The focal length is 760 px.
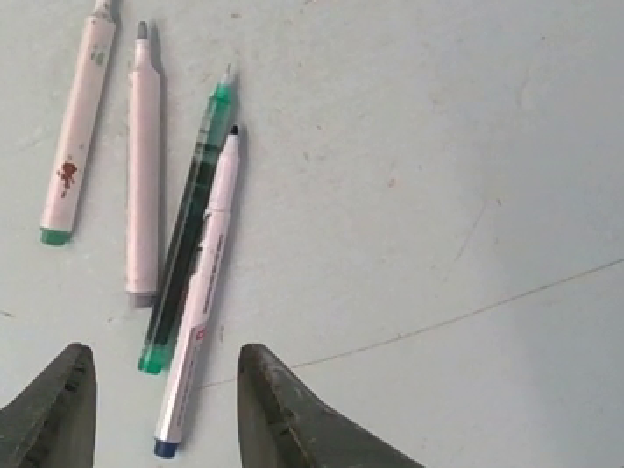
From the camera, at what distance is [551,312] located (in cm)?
28.0

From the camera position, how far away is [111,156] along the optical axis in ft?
0.987

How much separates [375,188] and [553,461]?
114 mm

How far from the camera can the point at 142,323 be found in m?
0.300

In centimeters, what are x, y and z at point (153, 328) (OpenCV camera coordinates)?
(-6.3, 3.7, 29.1)

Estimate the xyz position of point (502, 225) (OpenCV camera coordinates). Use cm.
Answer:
(6.5, -0.3, 28.2)

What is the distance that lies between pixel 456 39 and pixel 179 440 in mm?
182

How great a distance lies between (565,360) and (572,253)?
37 millimetres

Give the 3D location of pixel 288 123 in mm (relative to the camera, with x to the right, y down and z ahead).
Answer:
(-10, -42, 292)

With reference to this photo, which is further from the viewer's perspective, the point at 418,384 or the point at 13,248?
the point at 13,248

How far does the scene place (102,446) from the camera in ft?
0.991

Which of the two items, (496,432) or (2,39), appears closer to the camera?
(496,432)

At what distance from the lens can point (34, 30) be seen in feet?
1.002

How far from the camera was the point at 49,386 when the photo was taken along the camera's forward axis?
114 mm

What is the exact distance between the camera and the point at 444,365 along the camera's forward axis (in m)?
0.285

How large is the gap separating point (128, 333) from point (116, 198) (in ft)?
0.182

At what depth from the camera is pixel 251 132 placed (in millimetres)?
294

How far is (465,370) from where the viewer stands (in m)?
0.284

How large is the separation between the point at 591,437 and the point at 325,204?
0.123 meters

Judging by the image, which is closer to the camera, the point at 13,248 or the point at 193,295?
the point at 193,295

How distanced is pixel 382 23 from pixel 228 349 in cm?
13.5
